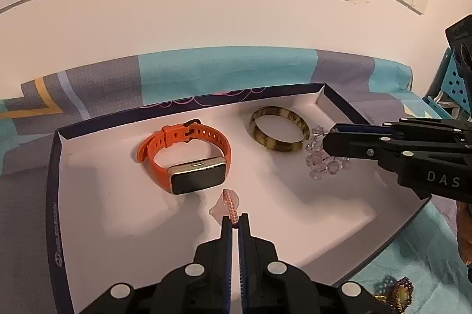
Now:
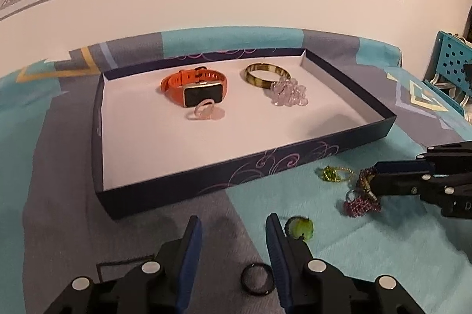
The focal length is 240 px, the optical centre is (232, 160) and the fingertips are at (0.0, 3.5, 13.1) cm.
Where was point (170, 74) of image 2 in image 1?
[150, 133]
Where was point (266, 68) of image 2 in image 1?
[277, 113]
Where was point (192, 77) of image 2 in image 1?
[180, 135]
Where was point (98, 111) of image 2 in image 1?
[54, 210]
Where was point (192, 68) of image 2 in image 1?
[181, 123]
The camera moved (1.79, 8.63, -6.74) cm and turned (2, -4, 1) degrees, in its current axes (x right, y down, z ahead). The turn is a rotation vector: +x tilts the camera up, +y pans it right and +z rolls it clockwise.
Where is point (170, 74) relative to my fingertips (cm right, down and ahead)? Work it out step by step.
In image 1: (150, 133)
Lens distortion: too large to triangulate
Depth by eye ~ 27.7 cm
Right of the camera ~ -7.7 cm
Down from the camera ~ -10.8 cm
Offset = (right, down, depth) - fingertips = (-7.7, -10.8, 27.7) - (0.0, 3.5, 13.1) = (-7.7, -14.3, 14.6) cm
Would closing now pinch that exact spot? no
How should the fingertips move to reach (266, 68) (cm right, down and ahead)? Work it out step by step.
In image 1: (277, 113)
Lens distortion: too large to triangulate
Depth by eye ~ 32.0 cm
Right of the camera ~ 4.8 cm
Down from the camera ~ -13.0 cm
Offset = (right, down, depth) - fingertips = (4.8, -13.0, 32.0) - (0.0, 3.5, 13.1) = (4.8, -16.5, 18.9) cm
Would closing now pinch that exact spot? no
